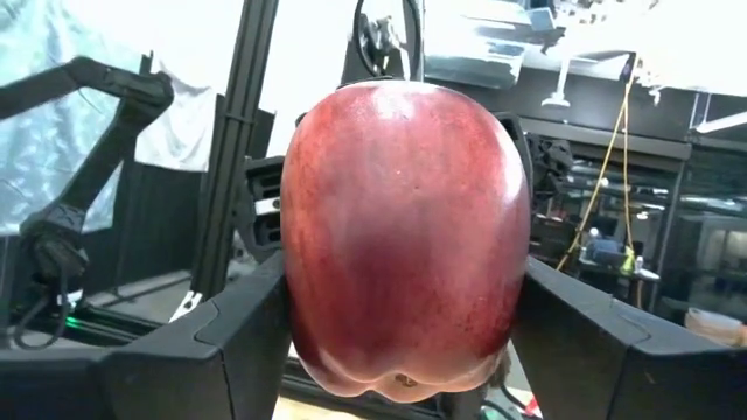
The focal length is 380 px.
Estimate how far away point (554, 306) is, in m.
0.078
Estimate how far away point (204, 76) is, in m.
2.255
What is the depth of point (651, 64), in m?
3.334
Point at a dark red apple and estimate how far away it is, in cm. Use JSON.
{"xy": [405, 197], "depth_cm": 7.7}
